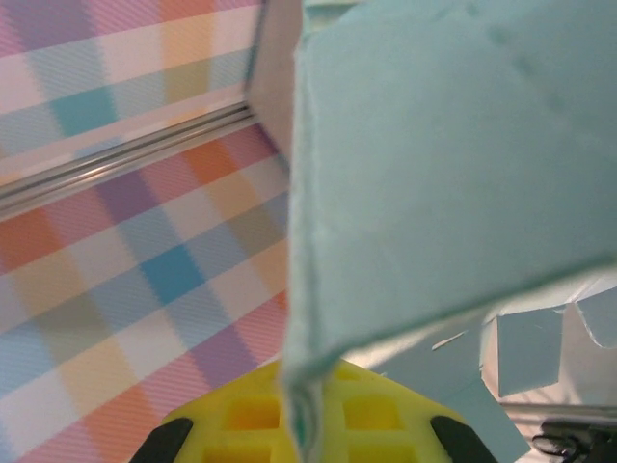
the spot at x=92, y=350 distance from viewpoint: 59.8 cm
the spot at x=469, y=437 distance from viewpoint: 5.7 cm
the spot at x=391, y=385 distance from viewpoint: 7.4 cm
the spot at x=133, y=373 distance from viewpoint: 60.2 cm
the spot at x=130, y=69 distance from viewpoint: 57.9 cm
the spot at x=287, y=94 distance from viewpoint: 65.6 cm
